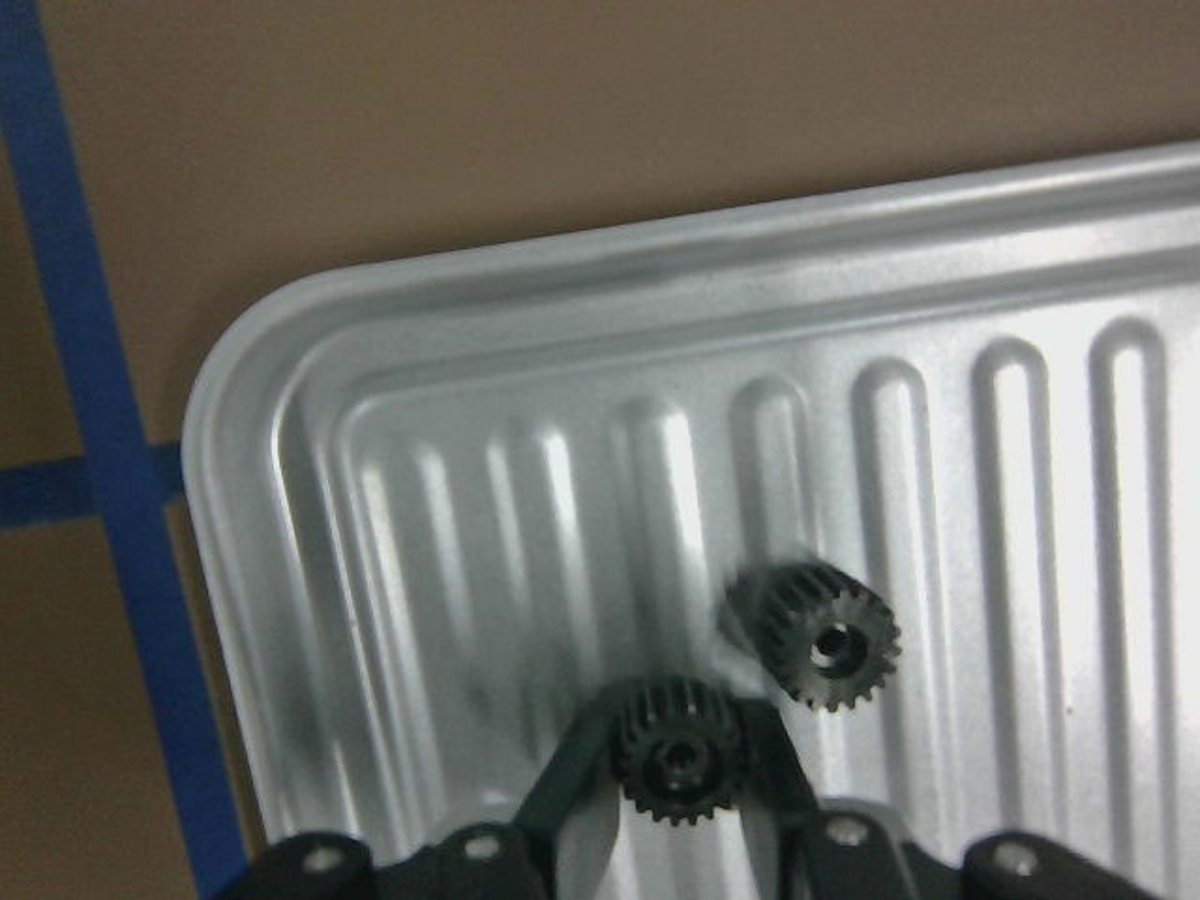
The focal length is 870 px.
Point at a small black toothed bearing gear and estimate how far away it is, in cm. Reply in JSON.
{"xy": [677, 741], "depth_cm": 14.7}
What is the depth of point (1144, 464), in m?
0.153
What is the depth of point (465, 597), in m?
0.152
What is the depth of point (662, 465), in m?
0.150
